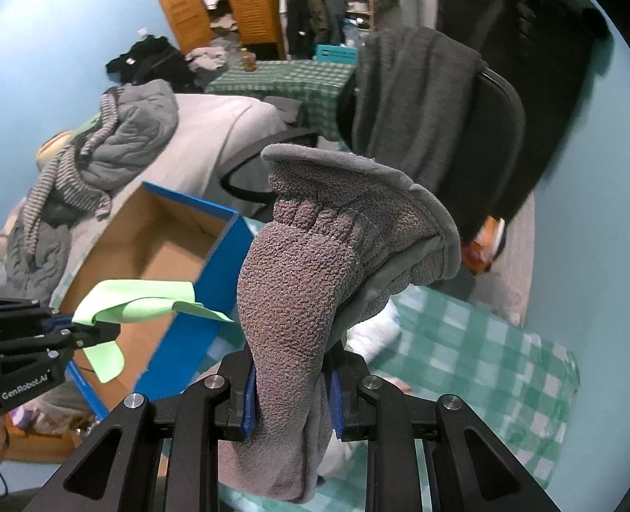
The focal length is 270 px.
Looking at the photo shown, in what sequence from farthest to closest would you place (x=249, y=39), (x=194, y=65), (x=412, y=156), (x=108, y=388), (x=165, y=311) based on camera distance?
(x=249, y=39) → (x=194, y=65) → (x=412, y=156) → (x=108, y=388) → (x=165, y=311)

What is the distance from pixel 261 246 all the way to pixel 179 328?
8.93 inches

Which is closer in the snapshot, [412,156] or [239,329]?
[239,329]

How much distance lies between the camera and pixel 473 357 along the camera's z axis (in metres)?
0.293

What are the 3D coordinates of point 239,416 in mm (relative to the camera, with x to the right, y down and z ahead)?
(-20, 45, 63)

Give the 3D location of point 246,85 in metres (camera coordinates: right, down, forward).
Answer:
(-0.418, -1.112, 1.441)

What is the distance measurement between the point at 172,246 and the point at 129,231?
85mm

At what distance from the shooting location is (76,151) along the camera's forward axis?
2.469ft

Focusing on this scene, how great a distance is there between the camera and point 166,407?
0.063 meters

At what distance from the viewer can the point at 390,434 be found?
5.4 cm

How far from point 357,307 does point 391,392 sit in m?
0.033

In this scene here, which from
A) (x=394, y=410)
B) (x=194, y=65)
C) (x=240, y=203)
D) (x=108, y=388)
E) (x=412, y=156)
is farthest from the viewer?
(x=194, y=65)

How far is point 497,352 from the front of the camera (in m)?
0.288

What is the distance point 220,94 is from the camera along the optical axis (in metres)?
1.546

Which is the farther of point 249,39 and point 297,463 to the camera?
point 249,39

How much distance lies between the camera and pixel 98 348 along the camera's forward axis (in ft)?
0.472

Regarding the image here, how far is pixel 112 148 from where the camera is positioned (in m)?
0.836

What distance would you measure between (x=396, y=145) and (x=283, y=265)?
0.538 m

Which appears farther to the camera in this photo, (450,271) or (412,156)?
(412,156)

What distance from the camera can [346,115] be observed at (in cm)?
59.3

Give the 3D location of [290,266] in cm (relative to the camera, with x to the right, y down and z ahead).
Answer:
(-0.8, 0.3, 8.4)

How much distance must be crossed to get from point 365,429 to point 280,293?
0.049 meters

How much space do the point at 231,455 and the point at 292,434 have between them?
29mm
